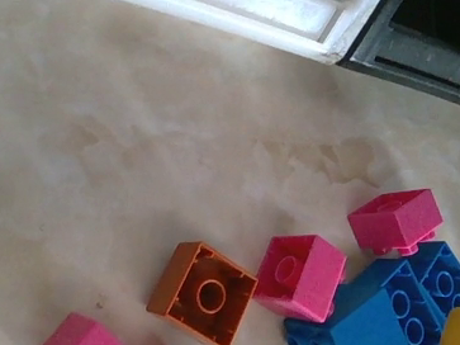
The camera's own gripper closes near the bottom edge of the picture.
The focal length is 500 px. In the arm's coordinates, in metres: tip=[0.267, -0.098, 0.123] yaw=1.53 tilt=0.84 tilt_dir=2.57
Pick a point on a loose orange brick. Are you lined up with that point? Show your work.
Loose orange brick: pixel (203, 294)
Where the gripper would land if lowered vertically: (46, 301)
Error right in the image ≈ 0.060 m
Error up in the image ≈ 0.002 m
Image right, in the arm's axes = (cos(yaw), sin(yaw)) = (cos(1.53), sin(1.53)) = (0.041, 0.999)
Image up, in the arm's axes = (-sin(yaw), cos(yaw)) = (-0.999, 0.041)
Move = error right * image right + error up * image up = 0.060 * (0.041, 0.999) + 0.002 * (-0.999, 0.041) = (0.000, 0.060) m
Target = tip + move = (0.267, -0.098) + (0.000, 0.060) = (0.267, -0.038) m
Distance to move = sqrt(0.000^2 + 0.060^2) = 0.060 m
Lined up (within 0.02 m)? 0.060 >= 0.02, so no
